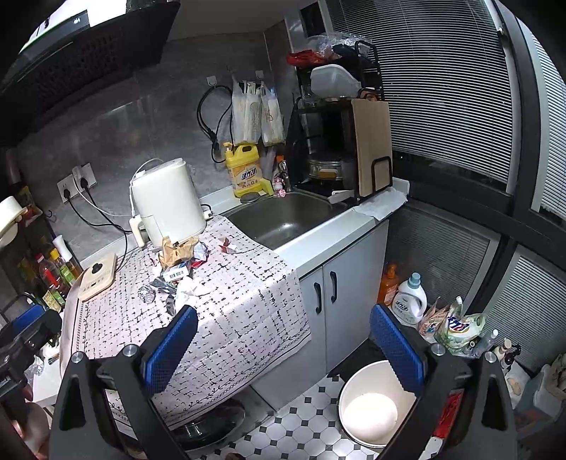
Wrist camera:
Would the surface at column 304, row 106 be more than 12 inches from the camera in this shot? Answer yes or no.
Yes.

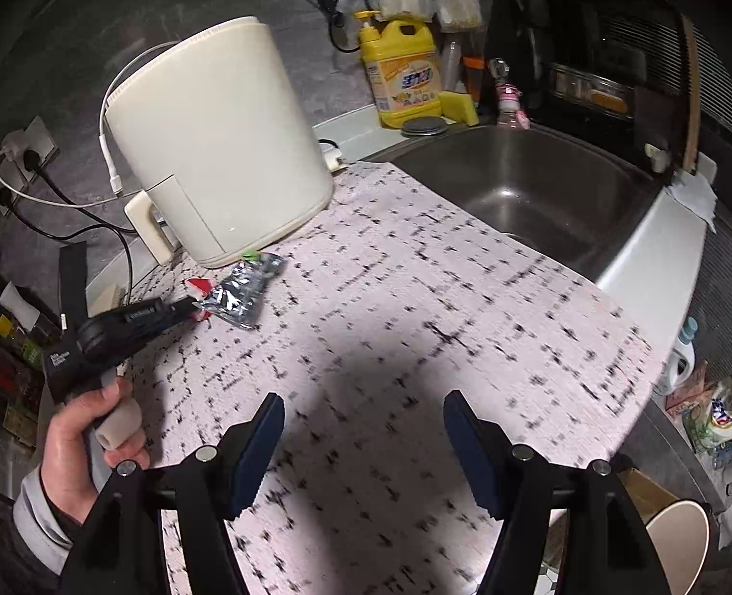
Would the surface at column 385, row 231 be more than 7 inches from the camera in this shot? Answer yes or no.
Yes.

